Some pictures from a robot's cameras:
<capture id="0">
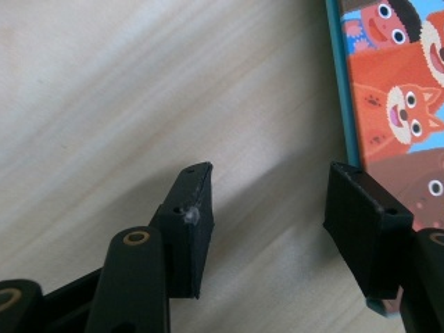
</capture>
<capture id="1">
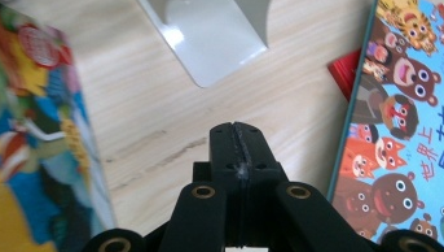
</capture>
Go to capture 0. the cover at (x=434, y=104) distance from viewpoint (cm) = 10.5
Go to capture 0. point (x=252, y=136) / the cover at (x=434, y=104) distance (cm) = 7.0
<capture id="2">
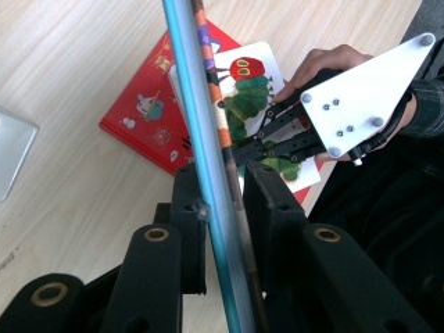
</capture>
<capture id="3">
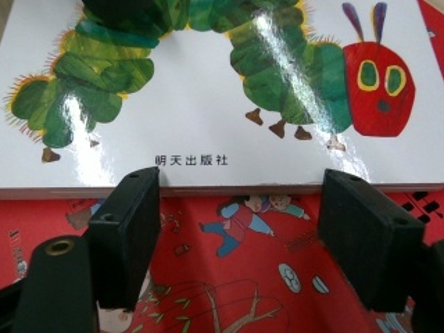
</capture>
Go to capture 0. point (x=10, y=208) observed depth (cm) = 11.0
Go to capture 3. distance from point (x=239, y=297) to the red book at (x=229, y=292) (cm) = 0.4
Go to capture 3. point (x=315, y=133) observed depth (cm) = 9.6
